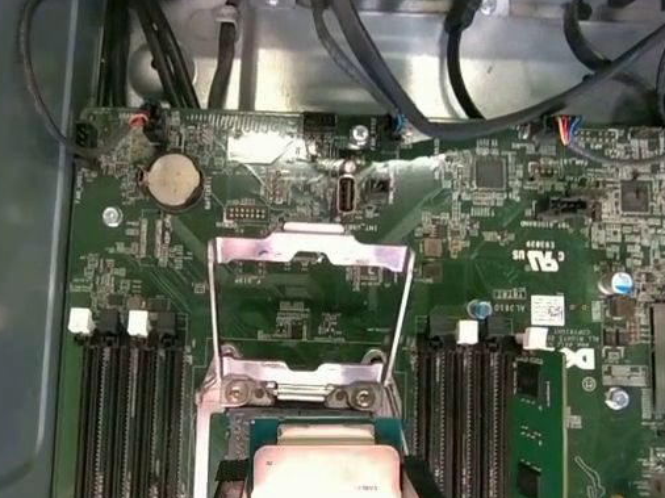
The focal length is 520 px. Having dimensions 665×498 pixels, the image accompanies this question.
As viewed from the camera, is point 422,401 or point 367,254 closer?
point 367,254

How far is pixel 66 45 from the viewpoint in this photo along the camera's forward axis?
191mm

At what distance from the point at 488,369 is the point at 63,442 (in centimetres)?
15.8

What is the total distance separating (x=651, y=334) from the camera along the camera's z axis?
208 millimetres

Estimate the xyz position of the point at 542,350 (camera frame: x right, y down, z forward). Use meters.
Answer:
(0.071, 0.034, 0.181)

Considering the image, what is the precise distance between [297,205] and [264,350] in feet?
0.19

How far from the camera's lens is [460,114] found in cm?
22.6

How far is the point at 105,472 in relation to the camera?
181 mm

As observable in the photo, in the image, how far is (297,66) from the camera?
225 mm

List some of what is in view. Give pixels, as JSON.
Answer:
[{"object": "cpu cover", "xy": [312, 250]}]

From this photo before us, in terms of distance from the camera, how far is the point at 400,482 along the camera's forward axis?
14.7 cm

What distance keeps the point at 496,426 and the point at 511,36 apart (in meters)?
0.16

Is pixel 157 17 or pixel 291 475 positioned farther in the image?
pixel 157 17

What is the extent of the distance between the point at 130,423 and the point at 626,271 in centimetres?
19.8

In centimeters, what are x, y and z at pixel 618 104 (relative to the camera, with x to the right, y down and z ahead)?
(12.2, -6.2, 23.2)

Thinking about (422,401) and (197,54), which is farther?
(197,54)

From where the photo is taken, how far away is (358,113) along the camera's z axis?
224mm

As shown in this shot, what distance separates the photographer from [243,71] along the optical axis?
223 millimetres
